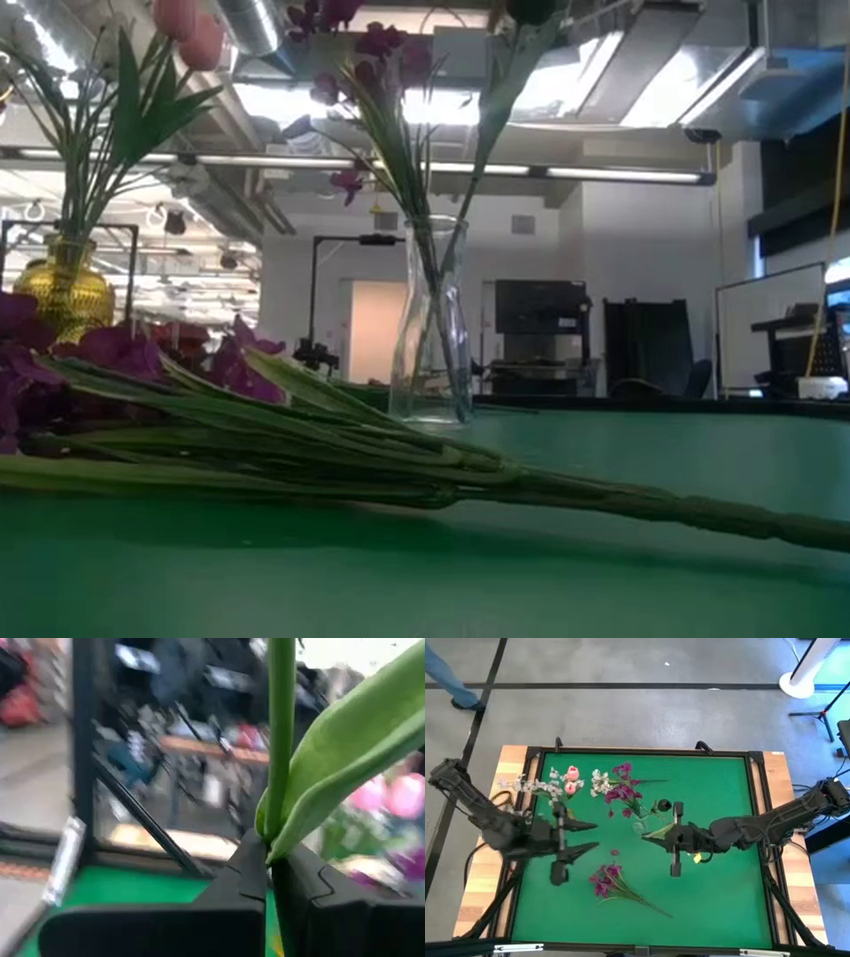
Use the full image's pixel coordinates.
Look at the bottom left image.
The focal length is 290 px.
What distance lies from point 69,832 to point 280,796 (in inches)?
22.22

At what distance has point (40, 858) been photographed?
2.024ft

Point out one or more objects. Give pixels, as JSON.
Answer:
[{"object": "green-leaved stem", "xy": [281, 745]}]

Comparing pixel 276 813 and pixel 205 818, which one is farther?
pixel 205 818

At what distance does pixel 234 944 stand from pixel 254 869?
38 mm

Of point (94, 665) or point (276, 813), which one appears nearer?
point (276, 813)

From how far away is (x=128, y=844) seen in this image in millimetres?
702

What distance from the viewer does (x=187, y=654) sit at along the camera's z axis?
0.774 ft

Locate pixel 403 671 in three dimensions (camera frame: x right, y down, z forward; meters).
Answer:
(0.050, -0.033, 0.071)

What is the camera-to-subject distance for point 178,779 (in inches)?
78.10

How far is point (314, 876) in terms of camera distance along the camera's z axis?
66 millimetres

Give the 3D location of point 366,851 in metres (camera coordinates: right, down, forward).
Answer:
(0.194, 0.069, 0.348)

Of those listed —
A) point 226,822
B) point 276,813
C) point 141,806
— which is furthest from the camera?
point 226,822

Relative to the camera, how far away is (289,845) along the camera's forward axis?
0.271ft

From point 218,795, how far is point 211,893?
2.750 metres

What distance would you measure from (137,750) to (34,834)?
1.380 meters

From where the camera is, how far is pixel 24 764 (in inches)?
135.40

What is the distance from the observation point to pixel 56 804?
8.709 feet
